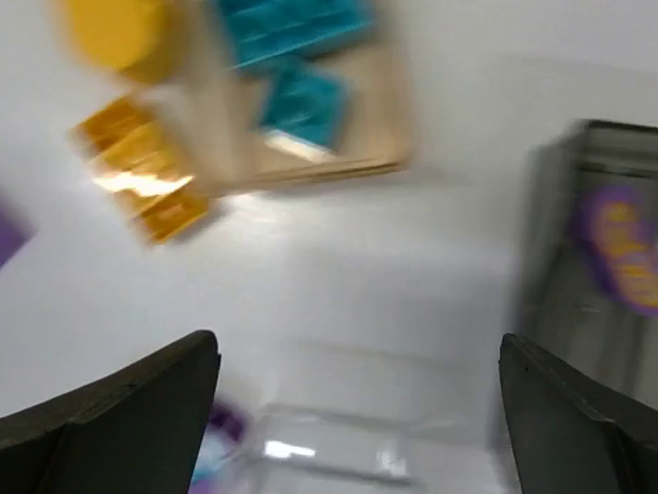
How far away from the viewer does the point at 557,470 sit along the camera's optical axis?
96 mm

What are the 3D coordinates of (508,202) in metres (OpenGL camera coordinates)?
(0.086, 0.021, -0.257)

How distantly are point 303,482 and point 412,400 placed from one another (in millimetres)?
70

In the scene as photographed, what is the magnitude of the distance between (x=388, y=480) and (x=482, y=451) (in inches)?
1.96

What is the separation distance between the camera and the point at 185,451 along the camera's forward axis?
12.8 centimetres

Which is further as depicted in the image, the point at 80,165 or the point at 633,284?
the point at 80,165

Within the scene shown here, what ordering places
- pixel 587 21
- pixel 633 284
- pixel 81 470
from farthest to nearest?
pixel 587 21
pixel 633 284
pixel 81 470

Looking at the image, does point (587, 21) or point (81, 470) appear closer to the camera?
point (81, 470)

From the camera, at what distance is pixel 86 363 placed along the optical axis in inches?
10.99

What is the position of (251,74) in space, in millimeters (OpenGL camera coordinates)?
(-35, 79, -261)

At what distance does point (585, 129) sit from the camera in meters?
0.189

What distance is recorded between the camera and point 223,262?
27.0 cm

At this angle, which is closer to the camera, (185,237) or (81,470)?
(81,470)

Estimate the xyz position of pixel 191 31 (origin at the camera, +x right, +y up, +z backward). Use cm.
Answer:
(-6.3, 9.9, -26.4)

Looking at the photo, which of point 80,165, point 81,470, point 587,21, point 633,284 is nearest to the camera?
point 81,470

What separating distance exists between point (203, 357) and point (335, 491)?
169 millimetres

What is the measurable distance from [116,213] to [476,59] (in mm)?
185

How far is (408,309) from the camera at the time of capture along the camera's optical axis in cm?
26.5

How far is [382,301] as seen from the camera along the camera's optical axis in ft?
0.871

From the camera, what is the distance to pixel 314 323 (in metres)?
0.269

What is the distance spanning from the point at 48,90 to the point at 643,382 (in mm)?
320

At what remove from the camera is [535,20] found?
0.250m

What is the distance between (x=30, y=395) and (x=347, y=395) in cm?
15.9
